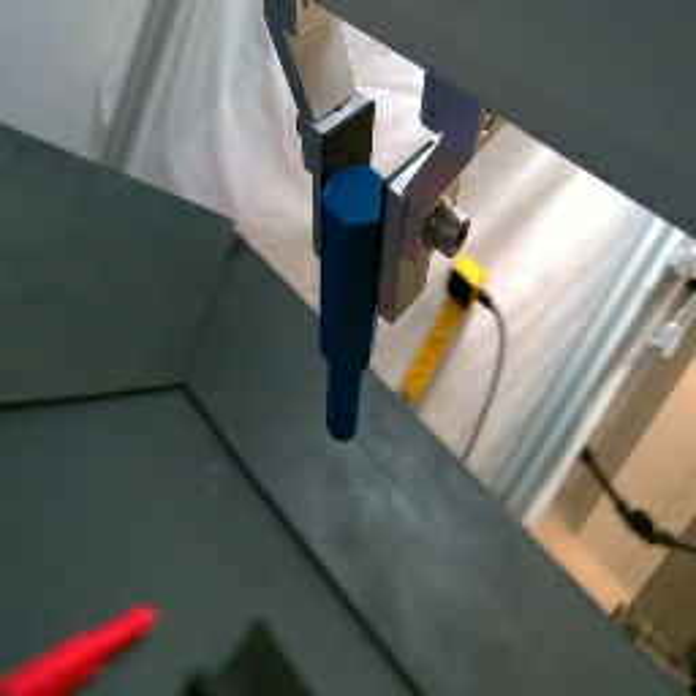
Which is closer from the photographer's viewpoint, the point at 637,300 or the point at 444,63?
the point at 444,63

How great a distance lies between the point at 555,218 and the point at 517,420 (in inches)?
8.68

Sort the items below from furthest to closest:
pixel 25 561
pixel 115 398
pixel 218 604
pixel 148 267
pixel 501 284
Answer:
pixel 501 284
pixel 148 267
pixel 115 398
pixel 218 604
pixel 25 561

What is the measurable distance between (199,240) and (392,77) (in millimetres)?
376

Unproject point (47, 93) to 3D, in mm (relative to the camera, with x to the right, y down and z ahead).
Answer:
(-600, -397, 866)

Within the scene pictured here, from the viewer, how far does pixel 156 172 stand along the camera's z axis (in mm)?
854

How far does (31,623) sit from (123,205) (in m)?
0.363

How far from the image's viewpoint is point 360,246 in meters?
0.127

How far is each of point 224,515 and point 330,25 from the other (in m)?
0.435

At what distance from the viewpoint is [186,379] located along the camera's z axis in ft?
1.976

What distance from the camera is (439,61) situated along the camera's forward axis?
76 millimetres

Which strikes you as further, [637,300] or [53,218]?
[637,300]

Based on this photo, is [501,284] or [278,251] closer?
[501,284]

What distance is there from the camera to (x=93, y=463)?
42.1 cm

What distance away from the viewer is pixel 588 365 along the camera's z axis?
55.7cm

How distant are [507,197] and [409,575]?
424 mm

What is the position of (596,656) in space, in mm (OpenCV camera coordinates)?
(290, 259, 475)

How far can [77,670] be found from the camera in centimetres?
27.5

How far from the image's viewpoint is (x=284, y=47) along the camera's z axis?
11.5 centimetres

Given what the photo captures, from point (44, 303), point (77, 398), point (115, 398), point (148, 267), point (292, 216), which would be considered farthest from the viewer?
point (292, 216)

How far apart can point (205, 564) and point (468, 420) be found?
396 mm

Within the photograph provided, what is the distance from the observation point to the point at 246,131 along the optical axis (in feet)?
2.529

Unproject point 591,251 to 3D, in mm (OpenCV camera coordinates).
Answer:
(344, -102, 578)
